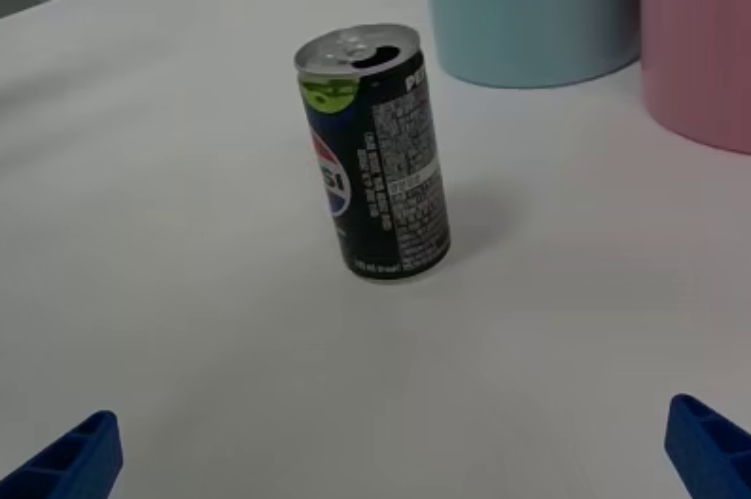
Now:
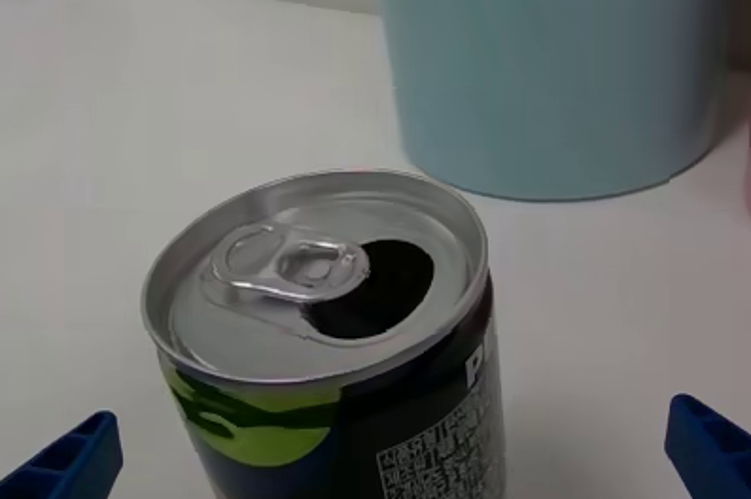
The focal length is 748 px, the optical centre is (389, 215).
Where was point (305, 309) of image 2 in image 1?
[352, 63]
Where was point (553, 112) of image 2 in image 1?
[519, 29]
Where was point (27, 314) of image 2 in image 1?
[206, 144]
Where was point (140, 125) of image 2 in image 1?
[267, 48]
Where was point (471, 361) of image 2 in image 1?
[409, 79]
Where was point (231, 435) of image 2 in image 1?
[323, 100]
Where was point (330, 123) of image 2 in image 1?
hidden
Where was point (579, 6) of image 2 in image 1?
out of view
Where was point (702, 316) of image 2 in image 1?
[587, 141]
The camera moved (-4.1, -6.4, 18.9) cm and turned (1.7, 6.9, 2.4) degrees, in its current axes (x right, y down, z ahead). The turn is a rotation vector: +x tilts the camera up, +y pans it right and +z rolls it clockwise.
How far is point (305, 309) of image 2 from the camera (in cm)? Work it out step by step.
In image 1: (352, 63)
Lens distortion: small
Without the rotation = (352, 63) rotated by (-1.7, -6.9, -2.4) degrees = (255, 88)
Disparity in y = 88 - 309 = -221 px
Pixels from centre = 88 - 215 = -127 px
Depth = (focal length * move down - pixels from centre * move ahead) / disparity = (748 * (-6.4) - (-127) * 18.9) / (-221) = (-4787.2 - (-2400.3)) / (-221) = -2386.9 / (-221) = 10.8 cm
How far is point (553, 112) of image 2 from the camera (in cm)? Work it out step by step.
In image 1: (519, 29)
Lens distortion: small
Without the rotation = (519, 29) rotated by (-1.7, -6.9, -2.4) degrees = (420, 51)
Disparity in x = 420 - 553 = -133 px
Pixels from centre = 420 - 389 = 31 px
Depth = (focal length * move right - pixels from centre * move ahead) / disparity = (748 * (-4.1) - 31 * 18.9) / (-133) = (-3066.8 - 585.9) / (-133) = -3652.7 / (-133) = 27.5 cm
